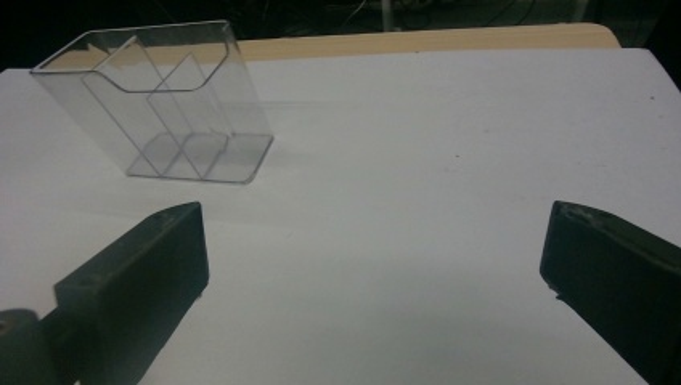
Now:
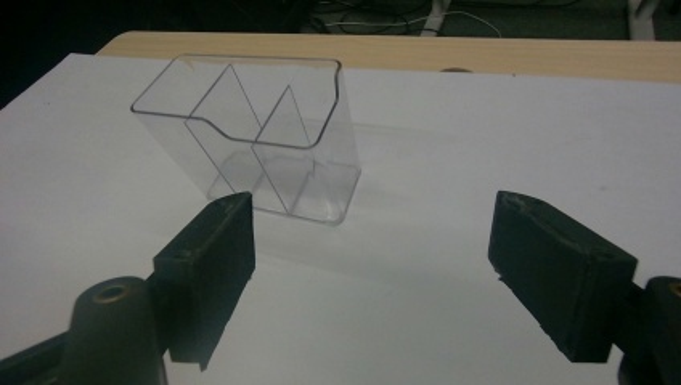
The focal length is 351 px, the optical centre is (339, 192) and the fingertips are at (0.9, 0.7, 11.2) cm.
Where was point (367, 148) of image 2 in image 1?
[281, 120]
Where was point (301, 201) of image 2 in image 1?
[214, 169]
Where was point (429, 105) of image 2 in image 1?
[341, 81]
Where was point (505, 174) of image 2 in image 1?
[401, 129]
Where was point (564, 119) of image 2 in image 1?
[457, 81]
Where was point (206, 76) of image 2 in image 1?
[111, 44]
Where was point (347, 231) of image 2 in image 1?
[257, 189]
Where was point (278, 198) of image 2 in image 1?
[193, 168]
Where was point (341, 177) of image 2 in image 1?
[253, 144]
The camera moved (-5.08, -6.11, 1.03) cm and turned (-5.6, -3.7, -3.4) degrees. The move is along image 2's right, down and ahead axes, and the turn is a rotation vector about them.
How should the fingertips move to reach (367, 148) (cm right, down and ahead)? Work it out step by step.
In image 1: (281, 120)
Lens distortion: small
Without the rotation = (281, 120) rotated by (5.6, 3.7, 3.4) degrees = (308, 81)
Disparity in y = 81 - 148 = -67 px
Pixels from centre = 81 - 192 = -111 px
Depth = (focal length * move down - pixels from centre * move ahead) / disparity = (351 * (-6.11) - (-111) * 1.03) / (-67) = (-2144.61 - (-114.33)) / (-67) = -2030.28 / (-67) = 30.3 cm
Right of the camera = (x - centre x) * depth / focal length = (367 - 339) * 30.3 / 351 = 2.4 cm
Down from the camera = (y - centre y) * depth / focal length = (148 - 192) * 30.3 / 351 = -3.8 cm
From the fingertips = (right, down, depth) - fingertips = (2.4, -3.8, 30.3) - (0.9, 0.7, 11.2) = (1.5, -4.5, 19.1) cm
Is that point where the fingertips would close? no
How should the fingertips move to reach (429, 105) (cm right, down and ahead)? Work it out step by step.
In image 1: (341, 81)
Lens distortion: small
Without the rotation = (341, 81) rotated by (5.6, 3.7, 3.4) degrees = (372, 43)
Disparity in y = 43 - 105 = -62 px
Pixels from centre = 43 - 192 = -149 px
Depth = (focal length * move down - pixels from centre * move ahead) / disparity = (351 * (-6.11) - (-149) * 1.03) / (-62) = (-2144.61 - (-153.47)) / (-62) = -1991.14 / (-62) = 32.1 cm
Right of the camera = (x - centre x) * depth / focal length = (429 - 339) * 32.1 / 351 = 8.2 cm
Down from the camera = (y - centre y) * depth / focal length = (105 - 192) * 32.1 / 351 = -8.0 cm
From the fingertips = (right, down, depth) - fingertips = (8.2, -8.0, 32.1) - (0.9, 0.7, 11.2) = (7.3, -8.7, 20.9) cm
Is that point where the fingertips would close? no
